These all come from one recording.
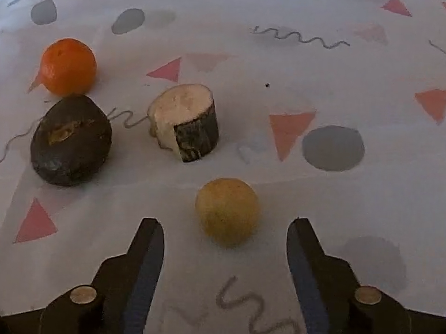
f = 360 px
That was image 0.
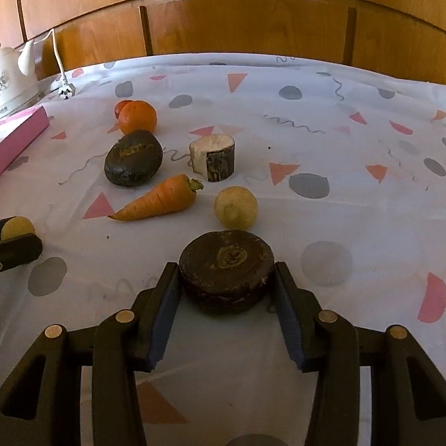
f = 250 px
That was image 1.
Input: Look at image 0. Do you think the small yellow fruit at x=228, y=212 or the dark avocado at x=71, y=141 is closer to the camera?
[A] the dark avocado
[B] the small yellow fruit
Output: B
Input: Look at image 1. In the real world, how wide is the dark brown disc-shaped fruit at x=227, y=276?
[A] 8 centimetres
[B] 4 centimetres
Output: B
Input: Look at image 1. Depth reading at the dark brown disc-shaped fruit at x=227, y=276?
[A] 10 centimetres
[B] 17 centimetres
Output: A
